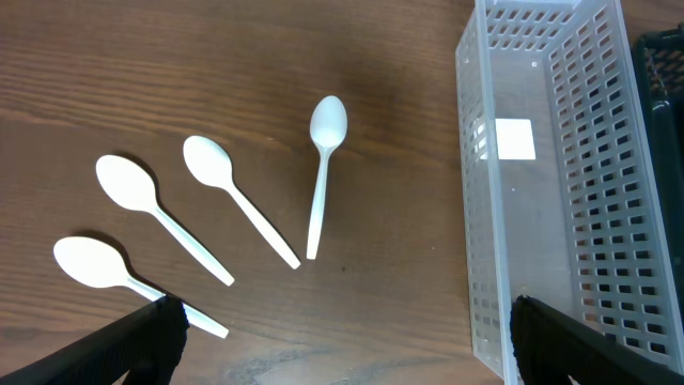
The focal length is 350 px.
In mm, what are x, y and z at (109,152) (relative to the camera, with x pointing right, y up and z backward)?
(-231, 40, -339)

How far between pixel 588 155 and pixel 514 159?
6.4 centimetres

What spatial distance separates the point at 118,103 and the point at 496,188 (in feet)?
1.21

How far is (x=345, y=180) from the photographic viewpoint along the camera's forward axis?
34.6cm

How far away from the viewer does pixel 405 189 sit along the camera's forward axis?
34.7cm

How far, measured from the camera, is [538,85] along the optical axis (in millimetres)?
379

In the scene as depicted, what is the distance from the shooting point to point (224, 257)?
32.3cm

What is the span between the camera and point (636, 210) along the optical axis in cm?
27.2

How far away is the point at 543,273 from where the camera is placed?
0.34 m

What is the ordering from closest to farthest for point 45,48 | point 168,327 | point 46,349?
point 168,327 < point 46,349 < point 45,48

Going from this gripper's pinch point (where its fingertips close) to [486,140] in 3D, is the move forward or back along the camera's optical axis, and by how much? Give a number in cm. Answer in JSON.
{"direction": "forward", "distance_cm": 17.5}

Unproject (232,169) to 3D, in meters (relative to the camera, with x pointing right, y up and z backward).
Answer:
(-0.110, 0.023, -0.341)

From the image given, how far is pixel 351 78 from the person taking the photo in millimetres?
371

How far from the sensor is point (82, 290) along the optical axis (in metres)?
0.31

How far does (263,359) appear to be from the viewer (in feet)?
1.00

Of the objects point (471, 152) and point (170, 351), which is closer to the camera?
point (170, 351)

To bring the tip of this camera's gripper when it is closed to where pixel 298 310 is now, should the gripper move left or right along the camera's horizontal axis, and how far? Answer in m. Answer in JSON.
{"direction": "left", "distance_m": 0.041}

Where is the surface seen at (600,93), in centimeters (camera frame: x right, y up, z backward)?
(23.1, 9.0, -31.0)

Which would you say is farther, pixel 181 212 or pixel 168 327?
pixel 181 212

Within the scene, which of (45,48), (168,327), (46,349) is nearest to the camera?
(168,327)

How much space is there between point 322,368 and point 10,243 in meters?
0.31

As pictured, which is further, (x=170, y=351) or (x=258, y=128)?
(x=258, y=128)

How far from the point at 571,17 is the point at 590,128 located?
0.11 m

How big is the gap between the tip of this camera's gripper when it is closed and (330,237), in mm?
238

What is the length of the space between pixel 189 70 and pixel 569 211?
415 millimetres

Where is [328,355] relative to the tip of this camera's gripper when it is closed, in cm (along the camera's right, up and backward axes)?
(-1.3, -11.1, -21.4)

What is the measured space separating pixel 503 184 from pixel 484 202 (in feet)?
0.27
